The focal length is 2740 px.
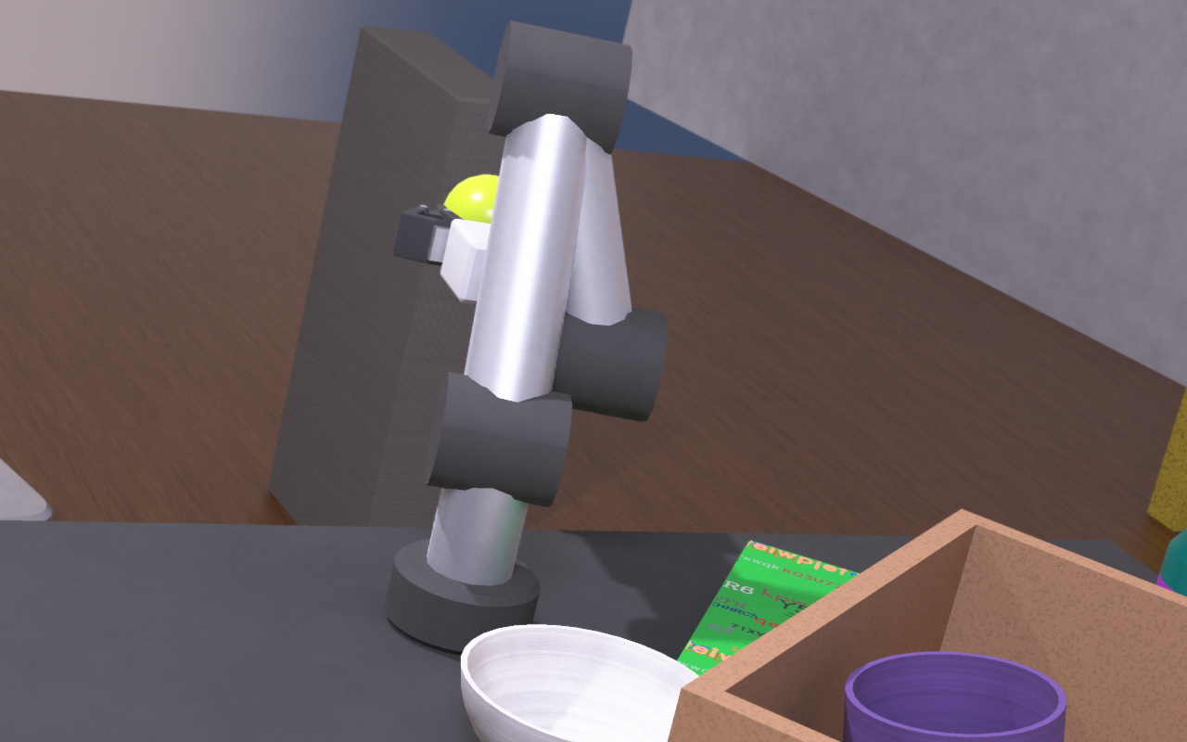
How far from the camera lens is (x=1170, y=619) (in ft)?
4.043

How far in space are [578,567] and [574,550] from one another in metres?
0.024

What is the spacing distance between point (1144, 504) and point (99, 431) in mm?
1831

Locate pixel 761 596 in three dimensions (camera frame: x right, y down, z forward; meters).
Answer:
(0.092, 0.124, 1.501)

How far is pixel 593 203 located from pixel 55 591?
1.115 ft

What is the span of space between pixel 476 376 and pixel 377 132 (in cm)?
223.5

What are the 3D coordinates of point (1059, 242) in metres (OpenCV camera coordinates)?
(0.972, -0.268, 5.708)

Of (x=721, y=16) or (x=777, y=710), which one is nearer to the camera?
(x=777, y=710)

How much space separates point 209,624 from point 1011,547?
16.05 inches

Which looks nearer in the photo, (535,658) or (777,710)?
(777,710)

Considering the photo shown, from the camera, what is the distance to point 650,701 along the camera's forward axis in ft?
4.427

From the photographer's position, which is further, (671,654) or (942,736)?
(671,654)

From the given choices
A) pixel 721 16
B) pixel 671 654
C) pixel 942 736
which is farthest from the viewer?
pixel 721 16

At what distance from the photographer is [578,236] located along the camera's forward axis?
1.429m

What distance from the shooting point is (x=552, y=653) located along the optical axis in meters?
1.355

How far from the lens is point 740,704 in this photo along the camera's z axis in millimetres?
1022

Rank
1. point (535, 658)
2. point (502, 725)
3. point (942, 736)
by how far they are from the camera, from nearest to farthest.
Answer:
point (942, 736), point (502, 725), point (535, 658)

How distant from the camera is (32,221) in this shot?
15.742ft

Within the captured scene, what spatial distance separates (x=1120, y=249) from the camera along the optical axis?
558.1 centimetres

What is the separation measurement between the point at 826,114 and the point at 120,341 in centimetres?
236.7

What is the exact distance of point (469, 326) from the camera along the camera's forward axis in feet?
11.581

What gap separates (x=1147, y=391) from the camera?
5.364 meters

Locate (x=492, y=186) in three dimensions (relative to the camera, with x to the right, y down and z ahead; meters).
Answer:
(-0.061, -0.111, 1.649)
